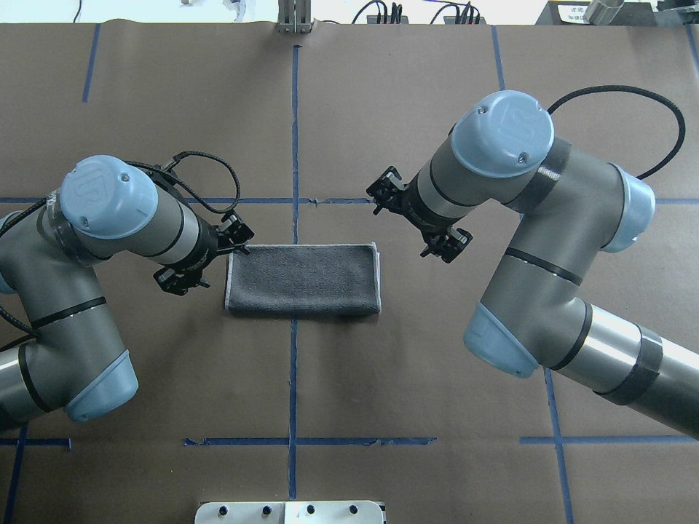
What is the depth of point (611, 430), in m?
0.766
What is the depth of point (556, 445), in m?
0.760
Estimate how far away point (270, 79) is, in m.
0.990
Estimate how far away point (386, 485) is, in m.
0.736
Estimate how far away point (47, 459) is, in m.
0.739
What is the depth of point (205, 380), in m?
0.788
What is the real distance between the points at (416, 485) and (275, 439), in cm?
21.4
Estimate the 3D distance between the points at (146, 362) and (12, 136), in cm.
50.8
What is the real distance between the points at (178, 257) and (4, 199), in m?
0.499
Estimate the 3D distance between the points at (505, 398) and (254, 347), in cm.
39.7
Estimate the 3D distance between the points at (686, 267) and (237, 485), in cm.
81.4
